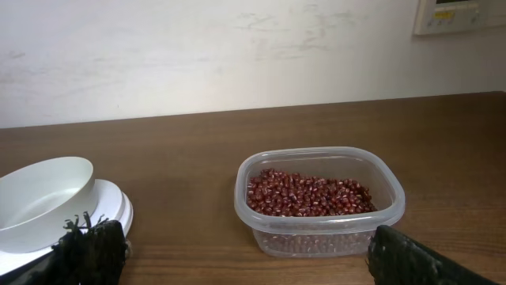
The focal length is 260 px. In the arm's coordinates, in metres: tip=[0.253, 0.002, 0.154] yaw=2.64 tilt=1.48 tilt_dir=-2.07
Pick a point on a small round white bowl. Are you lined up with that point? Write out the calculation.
Small round white bowl: pixel (48, 194)
Going straight down, the gripper lands: below the picture
Gap right in the picture ≈ -0.274 m
Gap up in the picture ≈ 0.184 m
Picture right, in the arm's axes = (cos(yaw), sin(yaw)) = (cos(2.64), sin(2.64)) = (-0.877, 0.481)
Picture up, in the arm's axes = (-sin(yaw), cos(yaw)) = (-0.481, -0.877)
Move = gap right × picture right + gap up × picture up = -0.274 × (-0.877, 0.481) + 0.184 × (-0.481, -0.877) = (0.152, -0.293) m
Target = tip + move = (0.253, 0.002) + (0.152, -0.293) = (0.405, -0.291) m
Length of the move = √(0.152² + (-0.293)²) = 0.330 m
Lined up (within 0.02 m)? 0.330 ≥ 0.02, so no
